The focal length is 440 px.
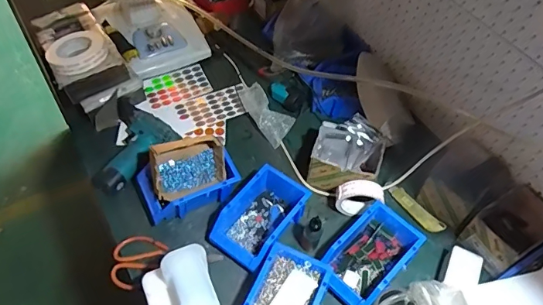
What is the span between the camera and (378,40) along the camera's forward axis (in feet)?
3.614

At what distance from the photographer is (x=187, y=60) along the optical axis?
1.124 metres

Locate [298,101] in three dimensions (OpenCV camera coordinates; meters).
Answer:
(0.065, -0.123, 1.064)

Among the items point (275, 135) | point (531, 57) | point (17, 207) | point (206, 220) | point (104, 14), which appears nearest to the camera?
point (531, 57)

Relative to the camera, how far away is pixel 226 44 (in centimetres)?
119.0

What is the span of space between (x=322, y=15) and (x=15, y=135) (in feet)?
4.439

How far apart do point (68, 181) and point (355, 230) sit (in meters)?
1.245

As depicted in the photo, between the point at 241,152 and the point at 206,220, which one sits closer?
the point at 206,220

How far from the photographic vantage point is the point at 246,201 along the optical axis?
2.912 ft

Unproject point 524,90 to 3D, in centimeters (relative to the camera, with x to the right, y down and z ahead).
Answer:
(45.9, -11.3, 79.5)

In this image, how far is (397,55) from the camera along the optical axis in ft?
3.504

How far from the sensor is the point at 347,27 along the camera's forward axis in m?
1.159

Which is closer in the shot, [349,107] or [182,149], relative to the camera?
[182,149]

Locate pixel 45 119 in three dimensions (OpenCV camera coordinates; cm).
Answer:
(-96.0, -13.9, 185.3)

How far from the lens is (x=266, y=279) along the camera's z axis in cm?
77.2

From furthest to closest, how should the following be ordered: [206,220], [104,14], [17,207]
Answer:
1. [17,207]
2. [104,14]
3. [206,220]

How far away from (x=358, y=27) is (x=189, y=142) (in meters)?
0.573

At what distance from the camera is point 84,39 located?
3.303 feet

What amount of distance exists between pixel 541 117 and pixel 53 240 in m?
1.533

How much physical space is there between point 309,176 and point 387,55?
394mm

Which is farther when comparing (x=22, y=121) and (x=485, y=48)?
(x=22, y=121)

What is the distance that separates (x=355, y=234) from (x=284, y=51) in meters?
0.517

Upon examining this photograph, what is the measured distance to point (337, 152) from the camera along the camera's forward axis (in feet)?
3.007
